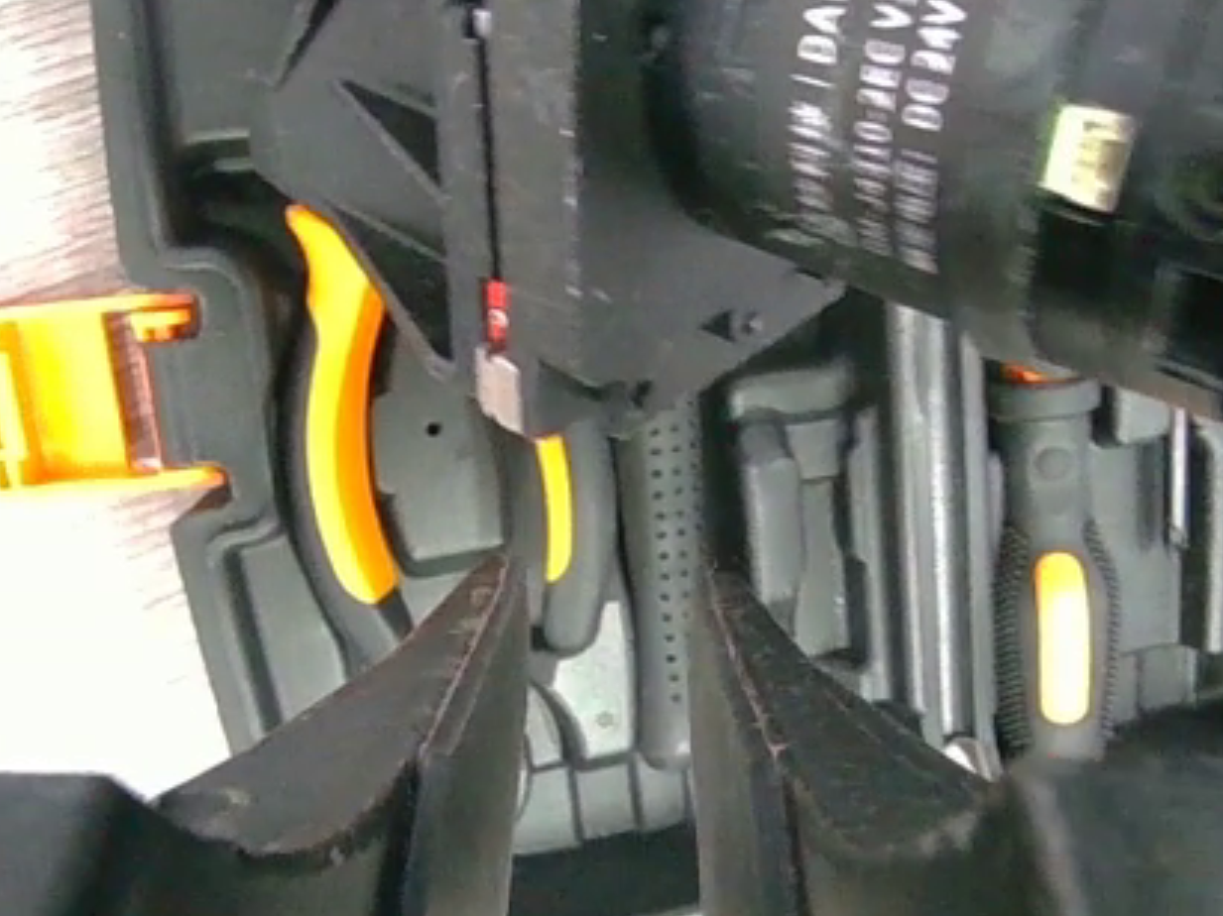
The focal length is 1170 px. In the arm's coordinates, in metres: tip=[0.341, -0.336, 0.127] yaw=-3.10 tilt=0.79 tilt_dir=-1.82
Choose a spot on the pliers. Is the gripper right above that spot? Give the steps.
Pliers: pixel (554, 480)
Spot straight below the gripper: (470, 467)
Error right in the picture: about 0.013 m
Error up in the picture: about 0.000 m
Picture right, in the arm's axes = (cos(yaw), sin(yaw)) = (cos(-3.10), sin(-3.10)) = (-0.999, -0.042)
Picture up, in the arm's axes = (-sin(yaw), cos(yaw)) = (0.042, -0.999)
Move = error right * picture right + error up * picture up = 0.013 * (-0.999, -0.042) + 0.000 * (0.042, -0.999) = (-0.013, -0.001) m
Goal = tip + move = (0.341, -0.336) + (-0.013, -0.001) = (0.328, -0.337) m
Distance to move = sqrt((-0.013)^2 + (-0.001)^2) = 0.013 m
Lined up (within 0.02 m)? 0.013 < 0.02, so yes
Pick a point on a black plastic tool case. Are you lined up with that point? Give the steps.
Black plastic tool case: pixel (852, 480)
Spot straight below the gripper: (470, 467)
Error right in the picture: about 0.078 m
Error up in the picture: about -0.001 m
Picture right, in the arm's axes = (cos(yaw), sin(yaw)) = (cos(-3.10), sin(-3.10)) = (-0.999, -0.042)
Picture up, in the arm's axes = (-sin(yaw), cos(yaw)) = (0.042, -0.999)
Move = error right * picture right + error up * picture up = 0.078 * (-0.999, -0.042) + (-0.001) * (0.042, -0.999) = (-0.078, -0.002) m
Goal = tip + move = (0.341, -0.336) + (-0.078, -0.002) = (0.263, -0.338) m
Distance to move = sqrt((-0.078)^2 + (-0.002)^2) = 0.078 m
Lined up (within 0.02 m)? 0.078 >= 0.02, so no
